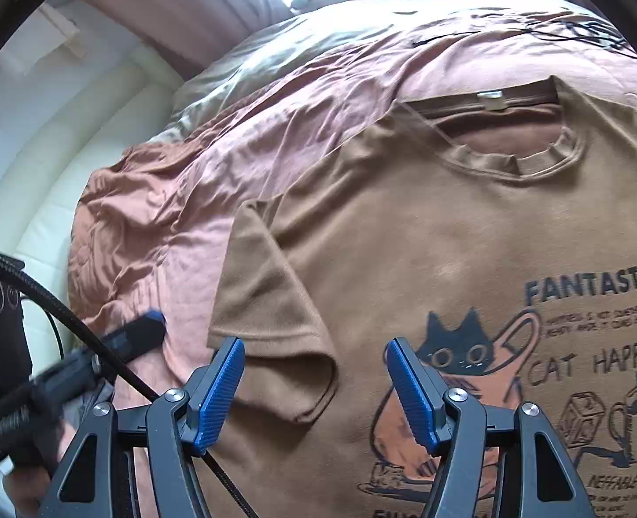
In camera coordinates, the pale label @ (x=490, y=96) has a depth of 7.5 in.
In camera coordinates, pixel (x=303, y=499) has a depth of 4.6 in.
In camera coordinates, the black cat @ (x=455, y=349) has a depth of 5.2 in.
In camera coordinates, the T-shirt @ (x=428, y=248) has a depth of 6.9 in.
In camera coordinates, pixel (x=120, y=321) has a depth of 16.9 in.
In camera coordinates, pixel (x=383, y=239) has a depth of 7.8 in.
